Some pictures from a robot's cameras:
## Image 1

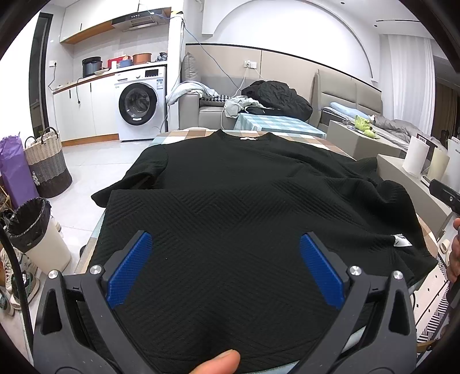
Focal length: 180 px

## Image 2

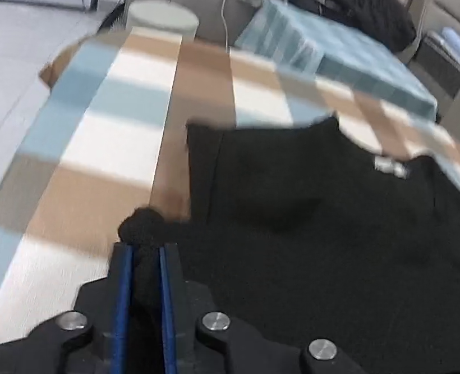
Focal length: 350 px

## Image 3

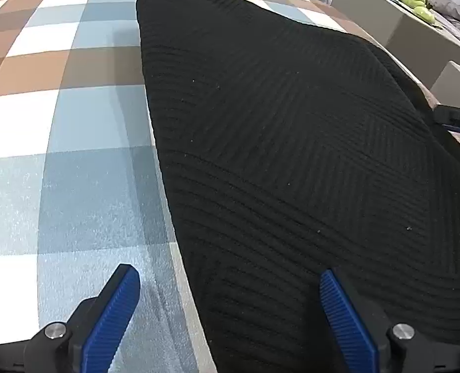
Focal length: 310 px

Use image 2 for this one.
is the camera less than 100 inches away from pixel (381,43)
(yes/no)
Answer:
Yes.
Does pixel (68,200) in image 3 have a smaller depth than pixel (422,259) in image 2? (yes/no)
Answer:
Yes.
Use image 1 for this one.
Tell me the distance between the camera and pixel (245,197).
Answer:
Approx. 12.7 inches.
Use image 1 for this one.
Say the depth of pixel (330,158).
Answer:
Approx. 22.9 inches.
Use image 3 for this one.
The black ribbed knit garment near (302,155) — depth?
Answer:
Approx. 6.7 inches.
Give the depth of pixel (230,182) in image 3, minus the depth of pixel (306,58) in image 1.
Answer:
-83.9 inches.
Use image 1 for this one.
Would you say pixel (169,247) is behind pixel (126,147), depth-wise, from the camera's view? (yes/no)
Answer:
No.
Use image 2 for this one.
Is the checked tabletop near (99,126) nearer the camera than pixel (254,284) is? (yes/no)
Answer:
No.
